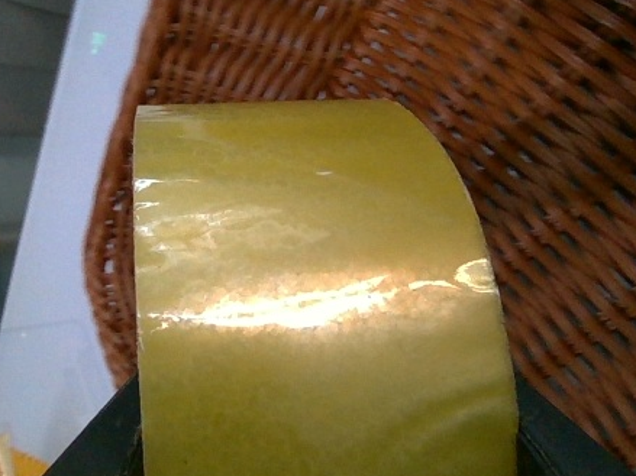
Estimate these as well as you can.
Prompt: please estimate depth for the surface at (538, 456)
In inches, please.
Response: 3.0

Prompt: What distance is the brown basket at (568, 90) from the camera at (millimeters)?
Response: 139

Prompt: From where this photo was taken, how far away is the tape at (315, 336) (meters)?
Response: 0.073

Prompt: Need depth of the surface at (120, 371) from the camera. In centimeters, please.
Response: 21.6

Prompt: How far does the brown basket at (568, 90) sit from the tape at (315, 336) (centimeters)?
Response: 10.0

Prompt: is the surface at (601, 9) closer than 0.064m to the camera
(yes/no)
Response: No

